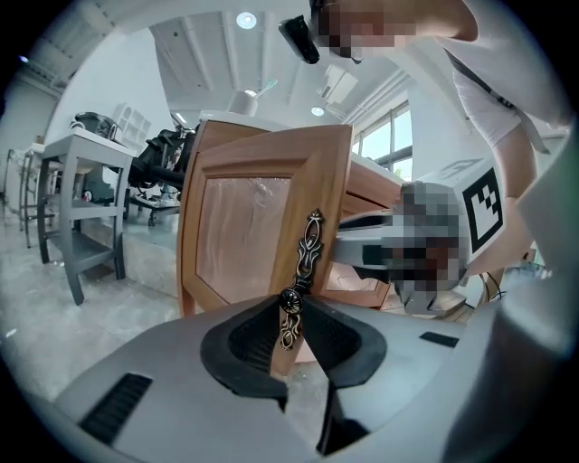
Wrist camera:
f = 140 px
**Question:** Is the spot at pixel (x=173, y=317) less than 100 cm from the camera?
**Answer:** Yes.

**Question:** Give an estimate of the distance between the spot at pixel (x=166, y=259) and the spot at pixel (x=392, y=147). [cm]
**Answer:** Around 525.6 cm.

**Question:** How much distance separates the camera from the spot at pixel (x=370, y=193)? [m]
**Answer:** Around 0.312 m.

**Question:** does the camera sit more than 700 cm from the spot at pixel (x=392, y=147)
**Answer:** No.

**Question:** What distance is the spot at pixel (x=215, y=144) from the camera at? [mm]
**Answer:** Around 243 mm.

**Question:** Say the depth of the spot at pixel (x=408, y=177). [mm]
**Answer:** Around 2735 mm.

